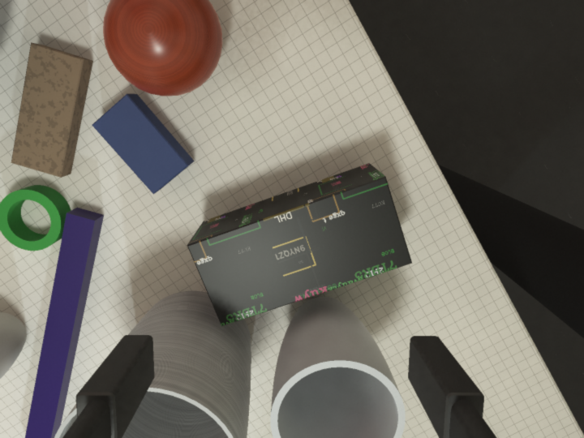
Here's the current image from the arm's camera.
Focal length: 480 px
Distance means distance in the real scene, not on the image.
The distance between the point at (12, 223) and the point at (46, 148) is 6.7 cm.
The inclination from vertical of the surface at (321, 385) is 9°.
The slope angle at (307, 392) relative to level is 83°.
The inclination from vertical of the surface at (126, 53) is 55°.
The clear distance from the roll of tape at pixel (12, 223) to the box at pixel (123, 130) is 6.4 cm.
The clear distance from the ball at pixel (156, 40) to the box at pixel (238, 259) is 9.2 cm.
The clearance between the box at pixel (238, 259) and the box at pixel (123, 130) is 4.0 cm.
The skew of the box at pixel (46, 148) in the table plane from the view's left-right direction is 73°.
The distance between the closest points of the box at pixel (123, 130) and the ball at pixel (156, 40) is 1.2 cm.
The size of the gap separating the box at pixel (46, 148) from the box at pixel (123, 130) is 1.6 cm.
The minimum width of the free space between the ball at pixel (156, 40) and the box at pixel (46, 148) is 2.8 cm.
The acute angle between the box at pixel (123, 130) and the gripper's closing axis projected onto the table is 51°.
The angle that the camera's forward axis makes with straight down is 14°.
